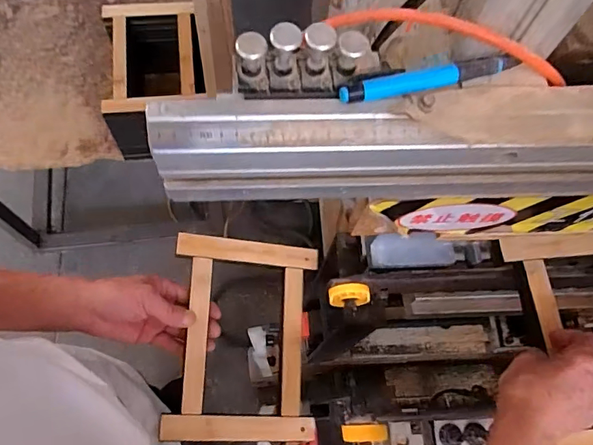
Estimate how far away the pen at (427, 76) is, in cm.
29.4
